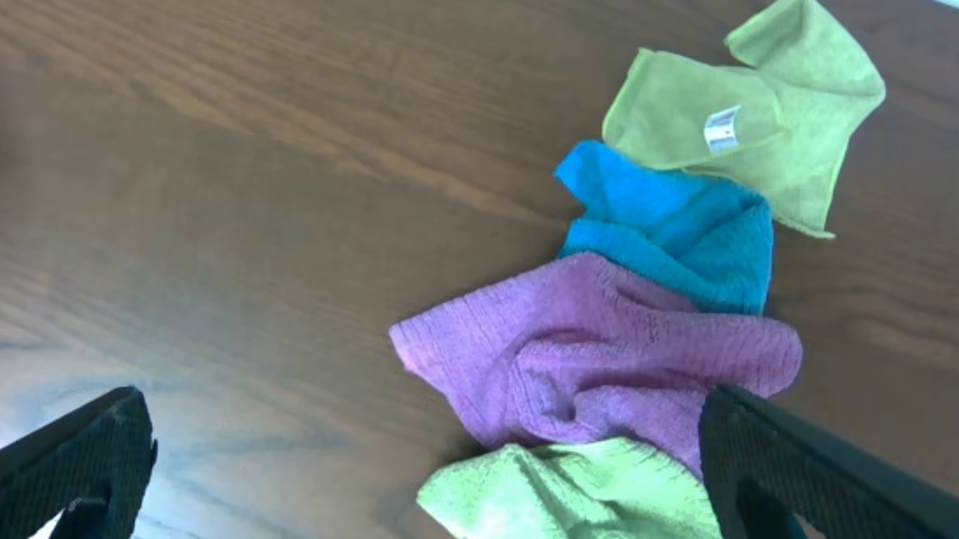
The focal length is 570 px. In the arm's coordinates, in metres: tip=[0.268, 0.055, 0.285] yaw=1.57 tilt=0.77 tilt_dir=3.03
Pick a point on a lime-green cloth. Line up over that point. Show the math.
Lime-green cloth: at (804, 93)
Spot straight below the gripper: (372, 419)
Error right in the image ≈ 0.307 m
Error up in the image ≈ 0.228 m
Image right, in the arm's axes = (cos(yaw), sin(yaw)) = (cos(1.57), sin(1.57)) = (0.001, 1.000)
Image up, in the arm's axes = (-sin(yaw), cos(yaw)) = (-1.000, 0.001)
Move = error right × image right + error up × image up = 0.307 × (0.001, 1.000) + 0.228 × (-1.000, 0.001) = (-0.228, 0.307) m
New position = tip + move = (0.268, 0.055) + (-0.228, 0.307) = (0.040, 0.362) m
Distance to move = √((-0.228)² + 0.307²) = 0.382 m
Lined up before moving (within 0.02 m)? 0.382 ≥ 0.02, so no
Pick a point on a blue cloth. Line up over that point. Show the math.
Blue cloth: at (676, 224)
Spot straight below the gripper: (372, 419)
Error right in the image ≈ 0.215 m
Error up in the image ≈ 0.135 m
Image right, in the arm's axes = (cos(yaw), sin(yaw)) = (cos(1.57), sin(1.57)) = (0.001, 1.000)
Image up, in the arm's axes = (-sin(yaw), cos(yaw)) = (-1.000, 0.001)
Move = error right × image right + error up × image up = 0.215 × (0.001, 1.000) + 0.135 × (-1.000, 0.001) = (-0.135, 0.215) m
New position = tip + move = (0.268, 0.055) + (-0.135, 0.215) = (0.133, 0.270) m
Distance to move = √((-0.135)² + 0.215²) = 0.254 m
Lined up before moving (within 0.02 m)? 0.254 ≥ 0.02, so no
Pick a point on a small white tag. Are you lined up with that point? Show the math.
Small white tag: at (720, 133)
Spot straight below the gripper: (372, 419)
Error right in the image ≈ 0.248 m
Error up in the image ≈ 0.200 m
Image right, in the arm's axes = (cos(yaw), sin(yaw)) = (cos(1.57), sin(1.57)) = (0.001, 1.000)
Image up, in the arm's axes = (-sin(yaw), cos(yaw)) = (-1.000, 0.001)
Move = error right × image right + error up × image up = 0.248 × (0.001, 1.000) + 0.200 × (-1.000, 0.001) = (-0.200, 0.248) m
New position = tip + move = (0.268, 0.055) + (-0.200, 0.248) = (0.068, 0.303) m
Distance to move = √((-0.200)² + 0.248²) = 0.319 m
Lined up (within 0.02 m)? 0.319 ≥ 0.02, so no
